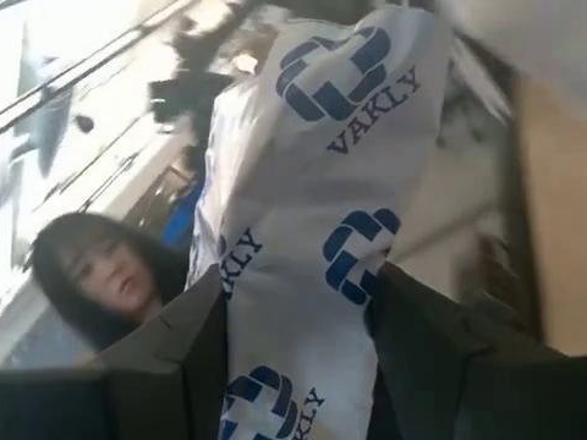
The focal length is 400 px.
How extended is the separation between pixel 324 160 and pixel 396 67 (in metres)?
0.026

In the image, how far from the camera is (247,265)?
9.0 cm

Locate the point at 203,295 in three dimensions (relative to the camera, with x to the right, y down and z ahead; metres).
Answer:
(-0.019, 0.016, 0.083)

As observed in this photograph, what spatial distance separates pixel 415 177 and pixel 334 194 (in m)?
0.019

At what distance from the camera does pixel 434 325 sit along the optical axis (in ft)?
0.230

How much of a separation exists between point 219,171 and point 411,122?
4.8 centimetres

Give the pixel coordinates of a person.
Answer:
[105,275]

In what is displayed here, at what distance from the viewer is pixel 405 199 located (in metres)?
0.095

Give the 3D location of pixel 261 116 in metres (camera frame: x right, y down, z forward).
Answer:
(-0.008, -0.024, 0.092)

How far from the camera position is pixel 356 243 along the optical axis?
3.67 inches

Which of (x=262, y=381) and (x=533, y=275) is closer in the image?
(x=262, y=381)

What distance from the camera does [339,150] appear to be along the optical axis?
9.1 cm

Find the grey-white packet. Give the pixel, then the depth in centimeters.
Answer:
[319, 159], 9.1 centimeters

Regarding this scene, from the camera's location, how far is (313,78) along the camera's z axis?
89 millimetres

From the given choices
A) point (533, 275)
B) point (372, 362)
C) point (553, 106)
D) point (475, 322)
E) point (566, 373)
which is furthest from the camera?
point (553, 106)

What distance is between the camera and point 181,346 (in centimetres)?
6.3

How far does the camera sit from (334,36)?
0.315 ft
